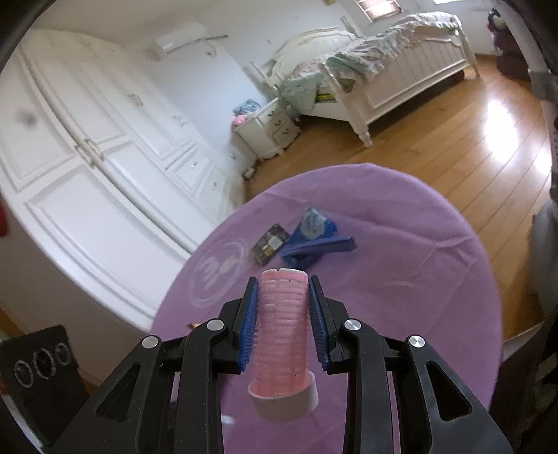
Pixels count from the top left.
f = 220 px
Let me check the distance from point (333,130) to point (366,83).
[A] 0.9 meters
[B] 0.5 meters

A

How much further from the camera does point (287,86) appear to be than point (125,155)?
[A] 1.7 meters
[B] 0.5 meters
[C] 0.9 meters
[D] 3.0 meters

A

Is it the case that point (366,83) lies farther from the camera than point (333,130)?
[A] Yes
[B] No

B

Please report the distance between the lens and point (278,82).
[A] 2.7 meters
[B] 5.4 meters
[C] 0.7 meters
[D] 1.3 meters

A

I want to know how far point (324,145) is from the camera.
[A] 7.9 meters
[B] 16.2 meters
[C] 1.9 meters
[D] 3.9 meters

C

Say how far point (324,145) is from point (125,155).
[A] 1.7 meters
[B] 6.9 meters
[C] 3.4 meters

A

